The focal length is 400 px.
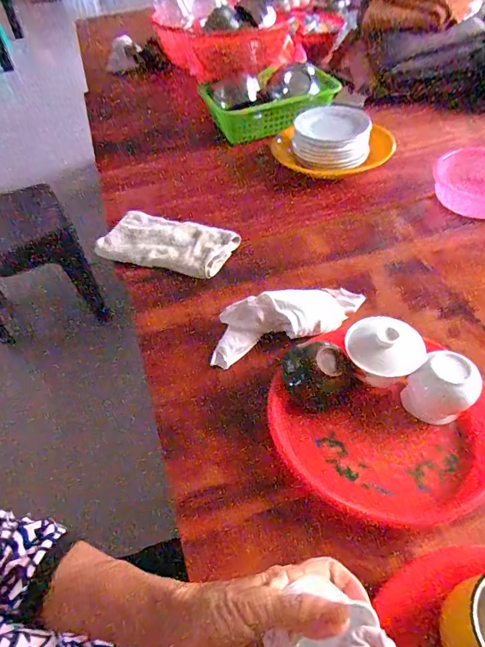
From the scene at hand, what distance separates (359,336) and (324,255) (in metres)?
0.263

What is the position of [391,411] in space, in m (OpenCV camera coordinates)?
(0.173, 0.109, 0.465)

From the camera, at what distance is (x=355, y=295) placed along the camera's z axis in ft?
1.980

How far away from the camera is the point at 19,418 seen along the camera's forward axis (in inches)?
76.01

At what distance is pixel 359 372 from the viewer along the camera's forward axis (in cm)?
47.1

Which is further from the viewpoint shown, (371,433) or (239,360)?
(239,360)

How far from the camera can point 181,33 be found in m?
1.215

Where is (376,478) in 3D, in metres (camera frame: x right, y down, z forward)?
(0.147, 0.174, 0.427)

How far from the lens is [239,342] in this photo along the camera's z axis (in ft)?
1.853

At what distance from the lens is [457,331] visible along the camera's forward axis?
0.569 m

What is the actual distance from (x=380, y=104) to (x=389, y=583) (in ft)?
3.866

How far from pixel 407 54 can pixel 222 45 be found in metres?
0.474

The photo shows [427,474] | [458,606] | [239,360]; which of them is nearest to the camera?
[458,606]

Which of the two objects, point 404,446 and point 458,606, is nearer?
point 458,606

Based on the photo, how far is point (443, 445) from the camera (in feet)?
1.464

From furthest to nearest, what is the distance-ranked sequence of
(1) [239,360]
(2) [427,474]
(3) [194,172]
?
(3) [194,172] > (1) [239,360] > (2) [427,474]

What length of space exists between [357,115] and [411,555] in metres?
0.816

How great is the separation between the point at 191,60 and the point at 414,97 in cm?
58.1

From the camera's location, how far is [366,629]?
24.1 cm

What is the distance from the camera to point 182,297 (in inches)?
26.71

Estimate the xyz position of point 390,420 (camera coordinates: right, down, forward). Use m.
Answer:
(0.172, 0.118, 0.464)

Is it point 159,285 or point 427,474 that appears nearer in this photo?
point 427,474

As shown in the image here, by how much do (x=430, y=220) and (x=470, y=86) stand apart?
0.560m
